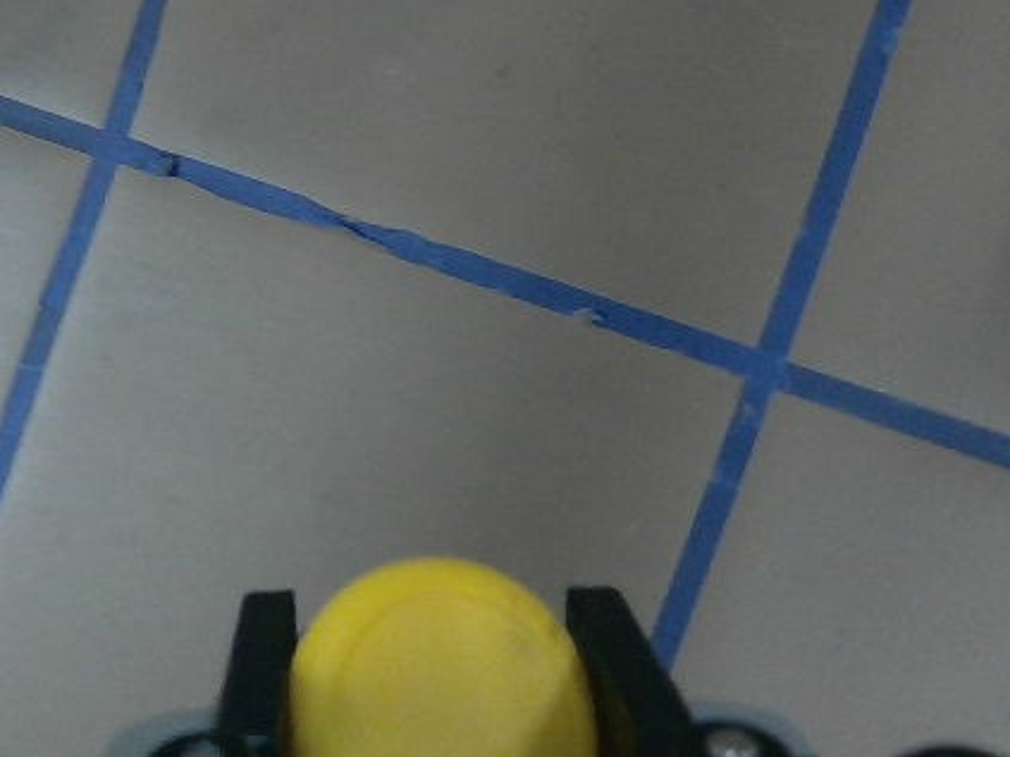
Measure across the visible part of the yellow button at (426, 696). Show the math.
True size ≈ 3.6 cm
Edge pixels: (292, 696), (588, 696)
Size in pixels = 588 - 292 = 296 px
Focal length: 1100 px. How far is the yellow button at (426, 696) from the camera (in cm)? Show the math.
Depth = focal length × true size / size in pixels = 1100 × 3.6 / 296 = 13.4 cm
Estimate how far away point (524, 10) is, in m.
0.38
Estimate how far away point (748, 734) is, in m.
0.11
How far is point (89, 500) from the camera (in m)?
0.40
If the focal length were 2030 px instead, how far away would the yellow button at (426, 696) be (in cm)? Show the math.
Depth = focal length × true size / size in pixels = 2030 × 3.6 / 296 = 24.7 cm
